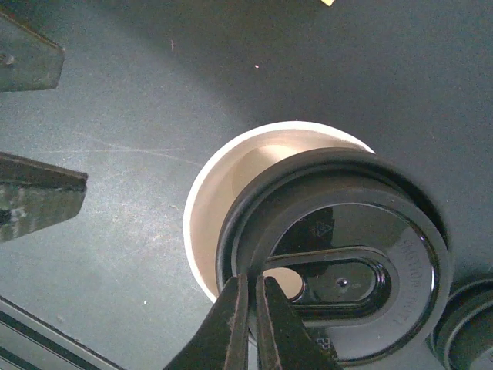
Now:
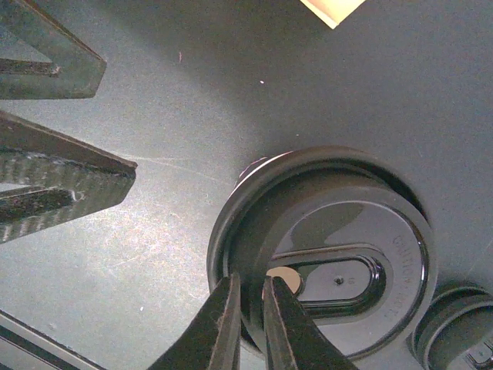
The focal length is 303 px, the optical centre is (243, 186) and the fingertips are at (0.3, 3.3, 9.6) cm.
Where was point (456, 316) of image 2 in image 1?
[476, 312]
